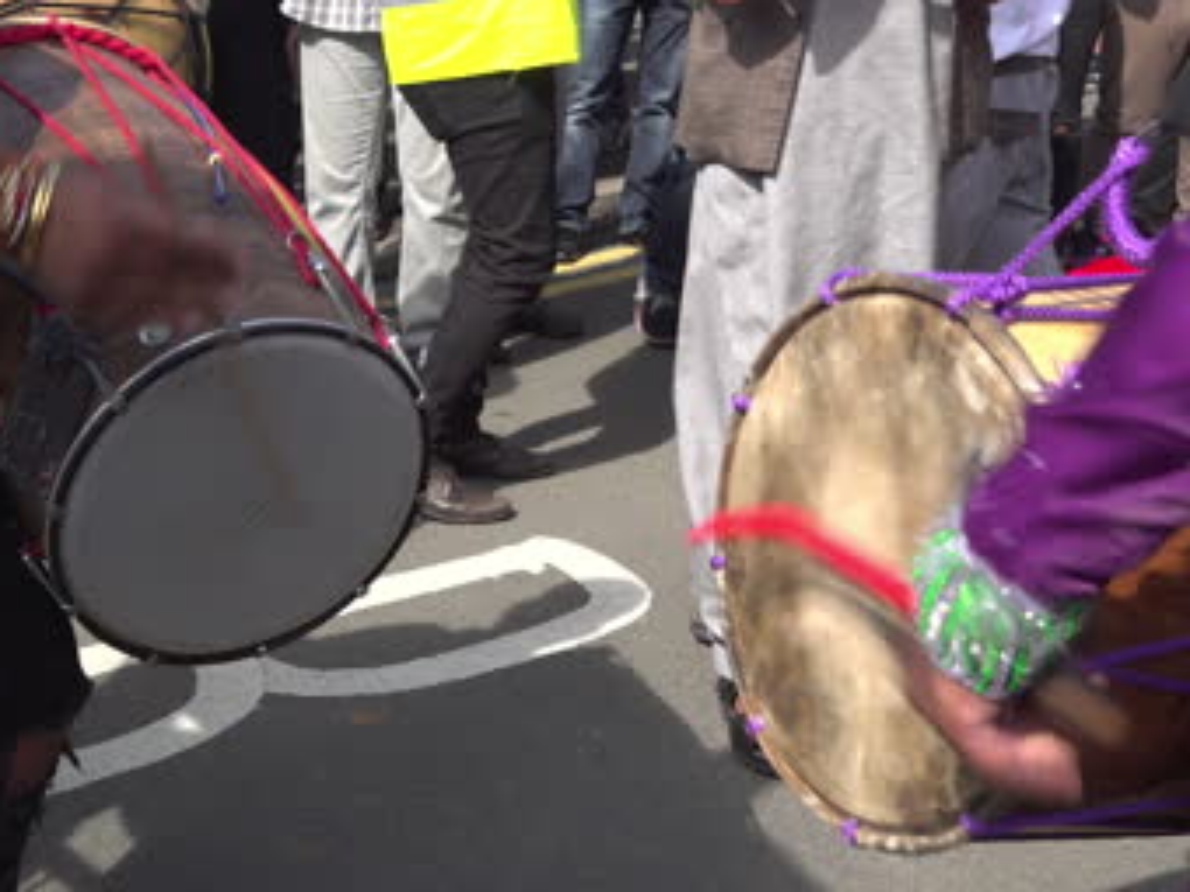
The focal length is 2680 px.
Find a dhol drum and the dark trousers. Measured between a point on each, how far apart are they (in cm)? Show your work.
Dhol drum: at (187, 421), depth ~ 270.3 cm
Dark trousers: at (498, 229), depth ~ 475.5 cm
Gap across the image ~ 44.1 cm
Depth gap = 475.5 - 270.3 = 205.2 cm
Straight-line distance = sqrt(gap across the image**2 + depth gap**2) = sqrt(44.1**2 + 205.2**2) = 209.9 cm
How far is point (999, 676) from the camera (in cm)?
209.6
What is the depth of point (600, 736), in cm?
400.5
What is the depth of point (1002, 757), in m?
2.209
